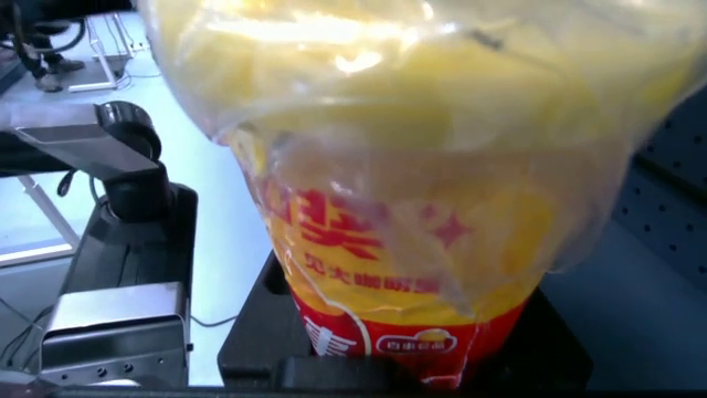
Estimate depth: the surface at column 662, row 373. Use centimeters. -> 24.4 cm
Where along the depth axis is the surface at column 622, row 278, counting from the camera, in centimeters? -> 29.8 cm
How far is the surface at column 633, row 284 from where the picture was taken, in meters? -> 0.292 m
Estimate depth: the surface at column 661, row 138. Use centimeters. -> 28.0 cm
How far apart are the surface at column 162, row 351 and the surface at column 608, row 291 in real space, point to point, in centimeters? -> 43.4 cm
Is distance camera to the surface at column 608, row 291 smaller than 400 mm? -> Yep
